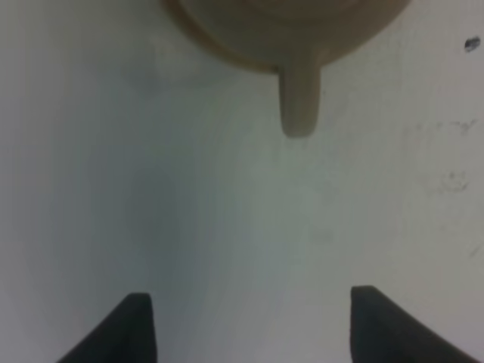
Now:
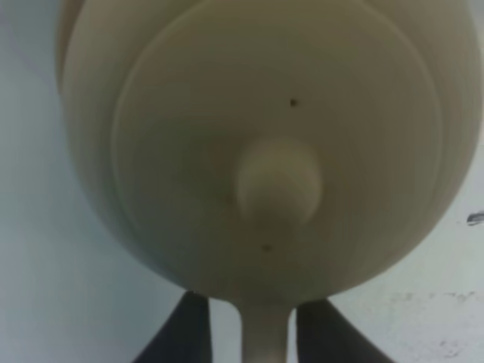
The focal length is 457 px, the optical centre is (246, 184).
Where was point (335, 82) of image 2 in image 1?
out of view
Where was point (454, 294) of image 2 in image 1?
[458, 123]
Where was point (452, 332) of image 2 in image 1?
[459, 162]
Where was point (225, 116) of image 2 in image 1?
out of view
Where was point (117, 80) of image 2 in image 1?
out of view
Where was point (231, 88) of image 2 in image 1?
out of view
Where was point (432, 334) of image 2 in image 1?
[442, 165]
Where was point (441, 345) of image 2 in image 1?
[450, 176]
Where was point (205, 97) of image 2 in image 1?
out of view
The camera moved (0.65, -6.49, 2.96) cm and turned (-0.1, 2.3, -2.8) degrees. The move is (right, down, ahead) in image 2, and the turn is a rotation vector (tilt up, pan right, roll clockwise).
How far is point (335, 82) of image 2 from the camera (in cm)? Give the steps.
In image 1: out of view, so can't triangulate
Depth: about 7.8 cm
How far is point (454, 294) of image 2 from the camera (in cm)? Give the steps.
In image 1: (458, 123)
Lens distortion: small
With the camera's turn undone = (458, 123) rotated by (0.1, -2.3, 2.8) degrees = (439, 133)
Shift in y = 133 - 294 = -161 px
Pixels from centre = 133 - 184 = -51 px
Depth = (focal length * move down - pixels from centre * move ahead) / shift = (457 * (-6.49) - (-51) * 2.96) / (-161) = (-2965.93 - (-150.96)) / (-161) = -2814.97 / (-161) = 17.5 cm
